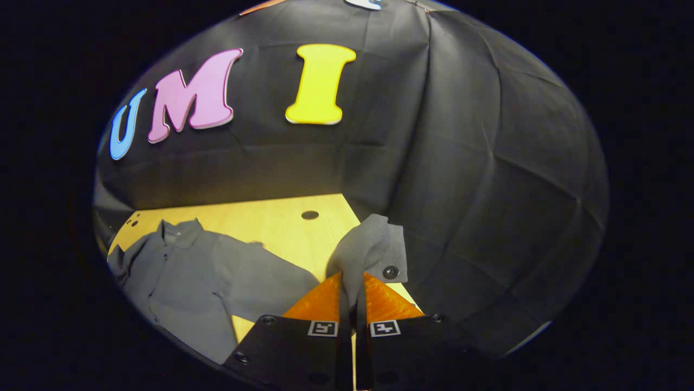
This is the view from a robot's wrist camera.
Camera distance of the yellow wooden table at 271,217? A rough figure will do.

49 cm from the camera.

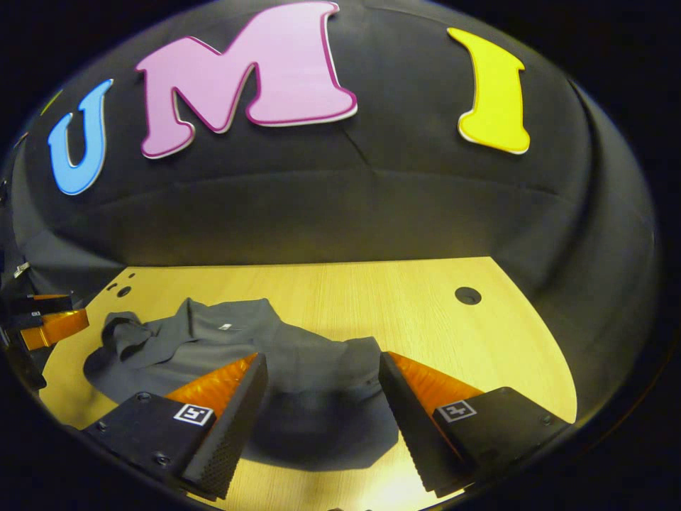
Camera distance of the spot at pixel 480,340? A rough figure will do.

28 cm from the camera.

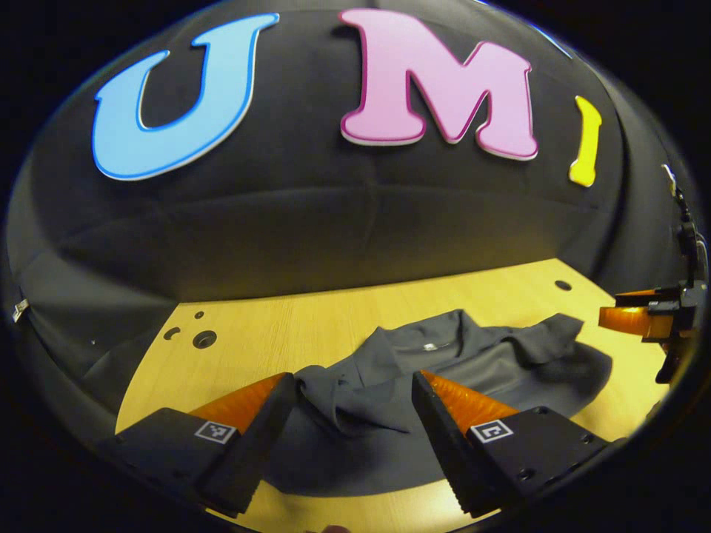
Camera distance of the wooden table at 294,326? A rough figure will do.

40 cm from the camera.

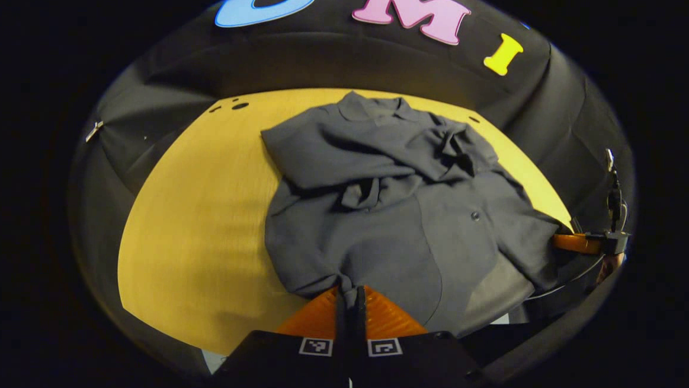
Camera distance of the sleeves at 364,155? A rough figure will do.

25 cm from the camera.

